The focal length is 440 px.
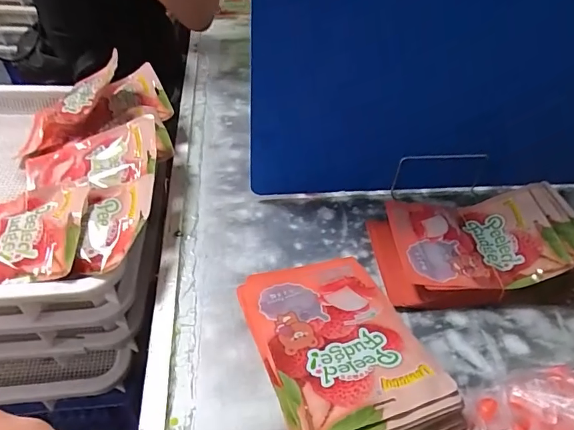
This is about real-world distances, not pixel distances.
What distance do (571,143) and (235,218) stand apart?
0.537 m

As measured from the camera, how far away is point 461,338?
0.526 meters

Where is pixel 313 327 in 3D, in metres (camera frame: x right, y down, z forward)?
(0.029, 0.125, 0.480)

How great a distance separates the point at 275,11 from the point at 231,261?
12.37 inches

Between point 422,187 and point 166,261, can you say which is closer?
point 166,261

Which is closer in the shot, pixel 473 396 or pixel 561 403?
pixel 561 403

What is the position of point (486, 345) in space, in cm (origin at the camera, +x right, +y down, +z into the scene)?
(24.4, 16.0, 52.0)

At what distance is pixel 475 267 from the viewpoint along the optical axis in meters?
0.564

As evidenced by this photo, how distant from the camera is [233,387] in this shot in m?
0.460

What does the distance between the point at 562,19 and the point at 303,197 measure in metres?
0.404

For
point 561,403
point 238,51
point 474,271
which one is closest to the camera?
point 561,403

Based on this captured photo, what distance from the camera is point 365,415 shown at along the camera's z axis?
1.266ft

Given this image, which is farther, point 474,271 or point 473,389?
point 474,271

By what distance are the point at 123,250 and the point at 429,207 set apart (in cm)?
43.5

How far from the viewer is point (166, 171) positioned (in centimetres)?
70.1

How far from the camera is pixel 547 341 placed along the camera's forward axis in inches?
20.91

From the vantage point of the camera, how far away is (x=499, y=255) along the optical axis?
58.9 cm

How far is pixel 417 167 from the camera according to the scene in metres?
0.692

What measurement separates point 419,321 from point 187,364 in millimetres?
286

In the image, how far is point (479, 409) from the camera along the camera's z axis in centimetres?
43.3

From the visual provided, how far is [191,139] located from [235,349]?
45.3 cm

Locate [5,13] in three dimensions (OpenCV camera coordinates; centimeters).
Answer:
(-84.0, -59.9, 137.2)

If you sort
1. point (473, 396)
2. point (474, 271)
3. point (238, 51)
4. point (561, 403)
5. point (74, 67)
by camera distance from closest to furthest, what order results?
point (561, 403), point (473, 396), point (474, 271), point (74, 67), point (238, 51)
